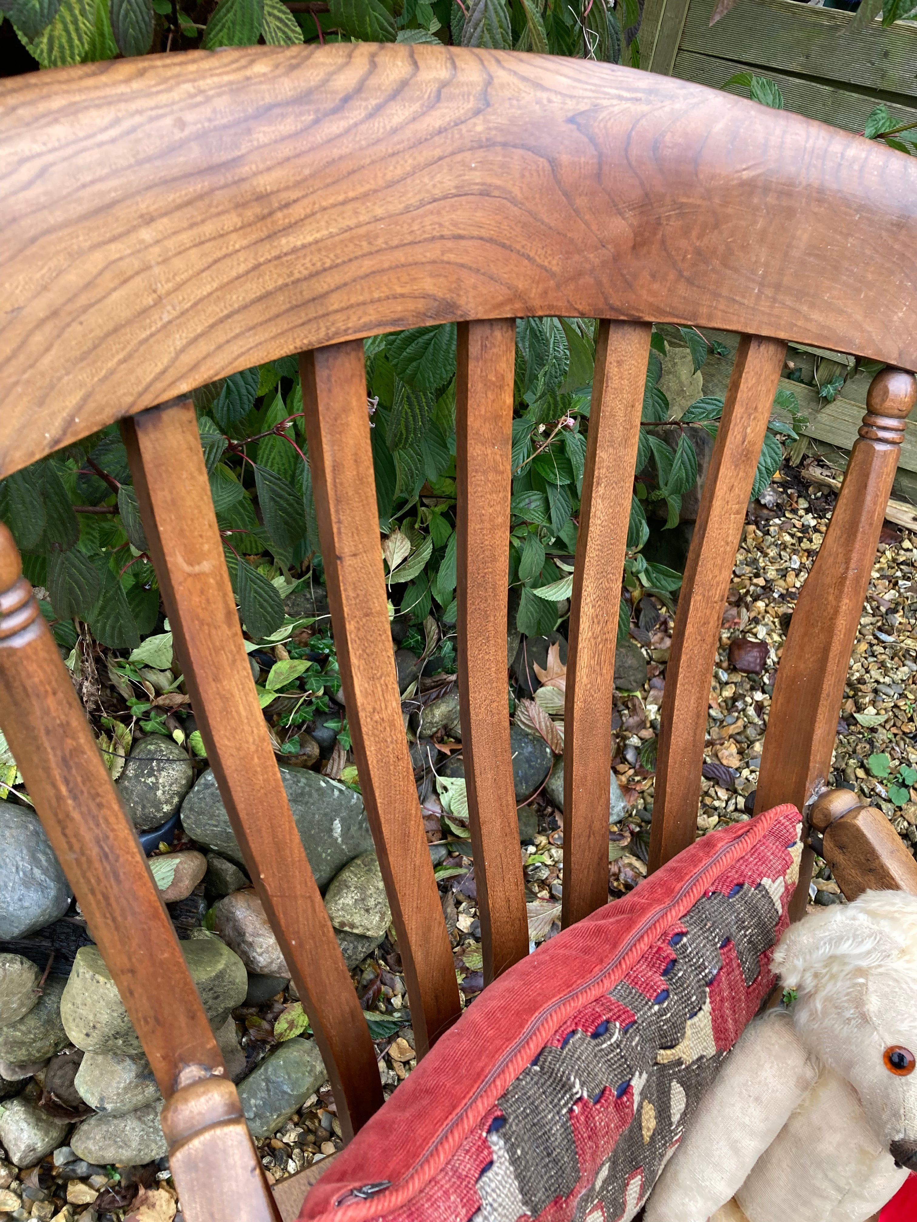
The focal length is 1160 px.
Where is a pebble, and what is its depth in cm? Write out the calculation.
Position in the image: (311, 815)
Edge pixels: (181, 810), (367, 827)
Size in pixels = sqrt((367 - 181)**2 + (827 - 810)**2) = 187 px
Physical size ~ 20.5 cm
Distance = focal length * physical size / size in pixels = 1160 * 20.5 / 187 = 127.2 cm
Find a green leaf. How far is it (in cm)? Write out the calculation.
Position in the image: (280, 509)
Edge pixels: (257, 463), (295, 545)
Size in pixels = sqrt((295 - 257)**2 + (545 - 463)**2) = 90 px
Physical size ~ 7.0 cm
Distance = focal length * physical size / size in pixels = 1160 * 7.0 / 90 = 90.2 cm
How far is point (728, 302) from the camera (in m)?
0.655
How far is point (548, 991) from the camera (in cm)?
70.1
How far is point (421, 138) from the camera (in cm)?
55.1
